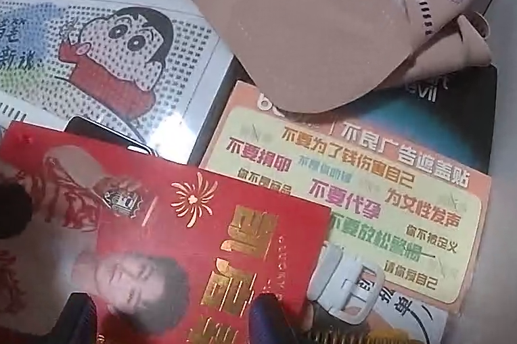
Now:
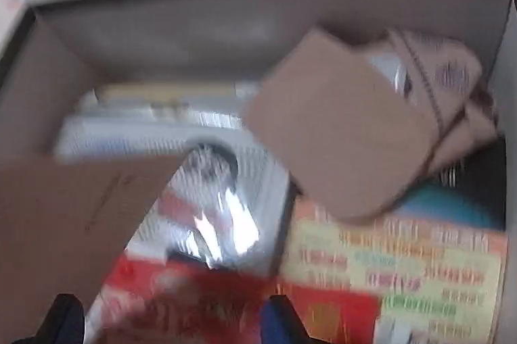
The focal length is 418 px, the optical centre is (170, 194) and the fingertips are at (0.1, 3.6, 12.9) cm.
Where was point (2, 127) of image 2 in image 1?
out of view
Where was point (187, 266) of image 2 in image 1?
[91, 143]
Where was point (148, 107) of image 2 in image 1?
out of view
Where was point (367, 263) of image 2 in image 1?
[316, 172]
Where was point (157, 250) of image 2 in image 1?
[59, 120]
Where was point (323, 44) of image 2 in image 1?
out of view
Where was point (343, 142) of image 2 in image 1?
[303, 28]
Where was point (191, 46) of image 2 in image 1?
out of view
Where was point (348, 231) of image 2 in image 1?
[297, 129]
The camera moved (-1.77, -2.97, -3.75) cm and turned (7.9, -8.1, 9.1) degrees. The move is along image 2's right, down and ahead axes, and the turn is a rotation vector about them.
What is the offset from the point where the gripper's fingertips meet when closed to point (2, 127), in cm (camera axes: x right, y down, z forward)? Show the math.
Match in image 1: out of view, so can't triangulate
Depth by eye ≈ 25.4 cm
Right of the camera ≈ -10.9 cm
Down from the camera ≈ -4.4 cm
From the fingertips = (right, down, depth) - fingertips = (-10.9, -4.4, 25.4) - (0.1, 3.6, 12.9) = (-11.0, -8.0, 12.5) cm
Between the fingers? no
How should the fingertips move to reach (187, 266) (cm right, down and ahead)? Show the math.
Match in image 1: (91, 143)
Lens distortion: small
With the camera's turn undone = (91, 143) rotated by (-7.9, 8.1, -9.1) degrees = (149, 209)
Shift in y = 209 - 266 = -57 px
Pixels from centre = 209 - 194 = 15 px
Depth = (focal length * move down - pixels from centre * move ahead) / shift = (418 * (-2.97) - 15 * (-3.75)) / (-57) = (-1241.46 - (-56.25)) / (-57) = -1185.21 / (-57) = 20.8 cm
Right of the camera = (x - centre x) * depth / focal length = (187 - 170) * 20.8 / 418 = 0.8 cm
Down from the camera = (y - centre y) * depth / focal length = (266 - 194) * 20.8 / 418 = 3.6 cm
From the fingertips = (right, down, depth) - fingertips = (0.8, 3.6, 20.8) - (0.1, 3.6, 12.9) = (0.7, 0.0, 7.9) cm
Between the fingers? no
